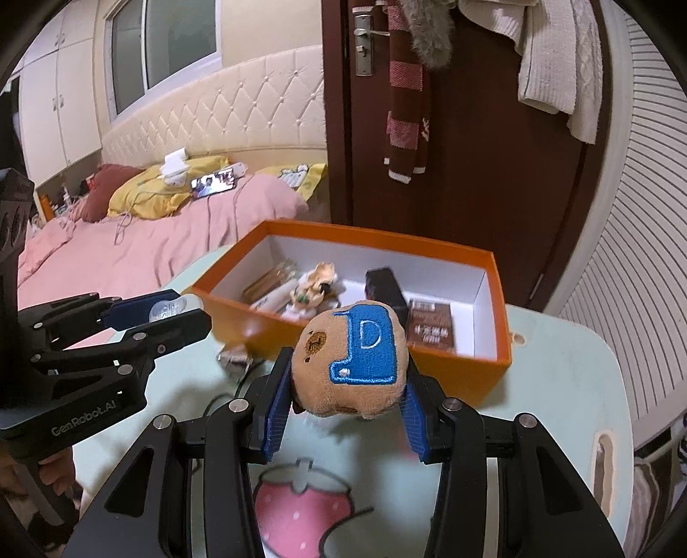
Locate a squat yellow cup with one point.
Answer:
no squat yellow cup in view
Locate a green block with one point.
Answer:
green block not found
Point to a brown packet, then give the depth in cm.
Answer:
[430, 329], 20.6 centimeters
